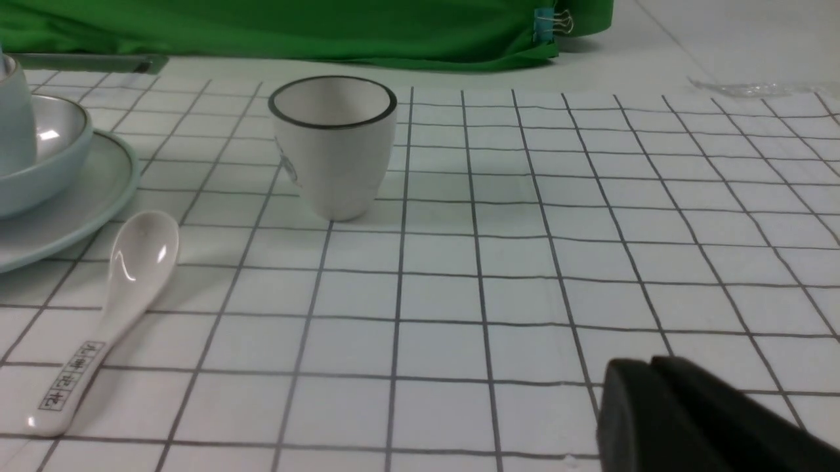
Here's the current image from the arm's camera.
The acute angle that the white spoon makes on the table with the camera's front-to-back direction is 1°.
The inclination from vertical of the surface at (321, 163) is 11°.
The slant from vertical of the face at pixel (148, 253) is 59°.
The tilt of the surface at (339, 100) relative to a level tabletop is 57°.
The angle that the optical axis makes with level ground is 37°.
